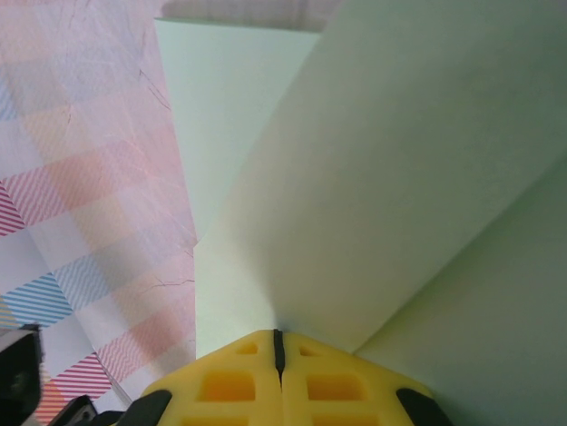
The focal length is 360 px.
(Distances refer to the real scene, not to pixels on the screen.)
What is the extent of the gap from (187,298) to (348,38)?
0.116m

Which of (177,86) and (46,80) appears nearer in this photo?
(177,86)

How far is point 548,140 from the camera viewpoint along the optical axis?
1.42 inches

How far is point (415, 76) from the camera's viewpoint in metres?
0.042

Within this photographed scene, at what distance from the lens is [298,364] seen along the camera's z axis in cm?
7.1

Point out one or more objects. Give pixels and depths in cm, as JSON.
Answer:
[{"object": "paper plane", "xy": [418, 160], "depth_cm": 4.7}]

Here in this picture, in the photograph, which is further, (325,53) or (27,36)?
(27,36)

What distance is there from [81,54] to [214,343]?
108 millimetres

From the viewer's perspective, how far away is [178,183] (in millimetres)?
100

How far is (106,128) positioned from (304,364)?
0.101m

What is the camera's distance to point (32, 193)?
0.332m

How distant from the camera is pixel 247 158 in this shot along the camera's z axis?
0.072 metres

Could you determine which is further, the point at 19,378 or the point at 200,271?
the point at 19,378

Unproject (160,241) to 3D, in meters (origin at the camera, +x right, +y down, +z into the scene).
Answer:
(-0.046, 0.010, 0.131)

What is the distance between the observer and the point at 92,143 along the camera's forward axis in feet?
0.458

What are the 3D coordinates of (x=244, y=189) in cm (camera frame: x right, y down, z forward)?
(-0.8, -0.5, 7.6)

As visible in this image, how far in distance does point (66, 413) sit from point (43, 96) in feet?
0.577

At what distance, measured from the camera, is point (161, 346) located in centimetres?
21.0
